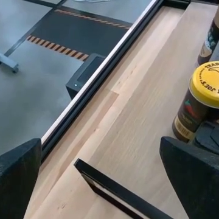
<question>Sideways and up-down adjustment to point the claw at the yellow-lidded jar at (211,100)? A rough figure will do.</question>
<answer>Go 4 in right and 0 in up.</answer>
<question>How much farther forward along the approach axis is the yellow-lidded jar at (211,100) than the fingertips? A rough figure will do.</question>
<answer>Roughly 3 in ahead of the tips.</answer>
